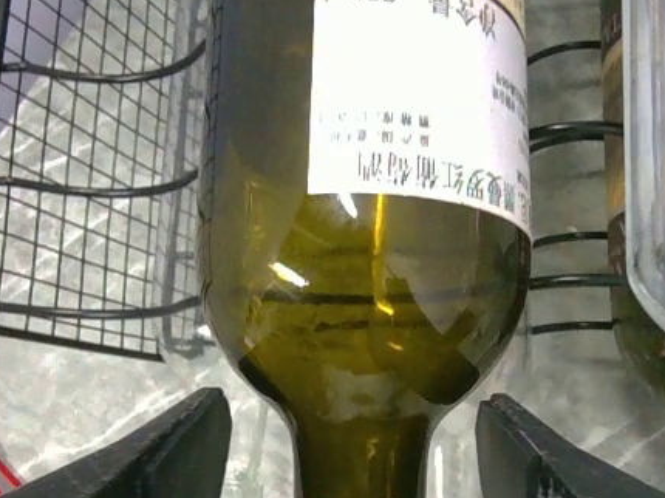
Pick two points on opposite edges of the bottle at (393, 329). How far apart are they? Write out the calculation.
Physical size ≈ 6.2 cm
Endpoints: (211, 329), (515, 329)
Size in the image = 515 − 211 = 304 px
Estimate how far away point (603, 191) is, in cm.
28.4
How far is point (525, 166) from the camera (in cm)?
13.9
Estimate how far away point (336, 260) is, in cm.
12.3
